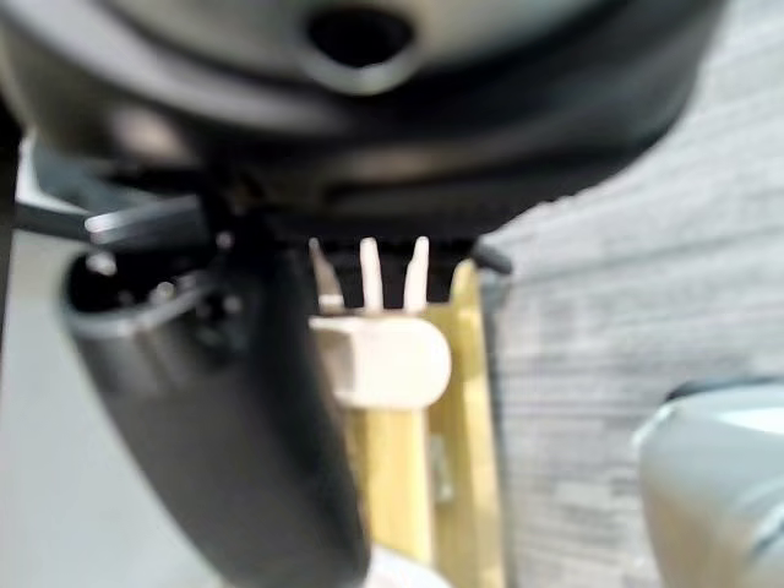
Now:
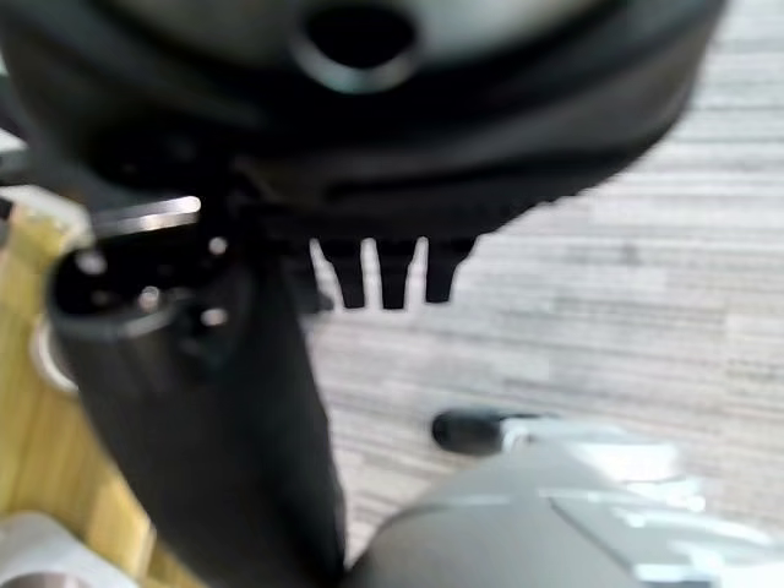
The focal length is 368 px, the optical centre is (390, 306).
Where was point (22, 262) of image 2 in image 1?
hidden
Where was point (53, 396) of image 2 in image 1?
hidden
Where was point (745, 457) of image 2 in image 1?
out of view
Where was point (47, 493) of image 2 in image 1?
hidden
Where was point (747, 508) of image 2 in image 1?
out of view
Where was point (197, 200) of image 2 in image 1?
moved
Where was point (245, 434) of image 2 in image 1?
on the gripper
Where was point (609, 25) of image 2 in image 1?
on the gripper
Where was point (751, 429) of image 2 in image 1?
out of view
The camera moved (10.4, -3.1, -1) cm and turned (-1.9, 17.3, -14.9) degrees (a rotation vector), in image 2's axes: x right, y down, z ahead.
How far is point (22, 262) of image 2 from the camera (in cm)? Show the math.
In image 1: hidden, so can't triangulate
Depth by eye: about 43.8 cm
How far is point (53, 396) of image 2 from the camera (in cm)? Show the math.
In image 1: hidden, so can't triangulate
Depth by eye: about 45.5 cm
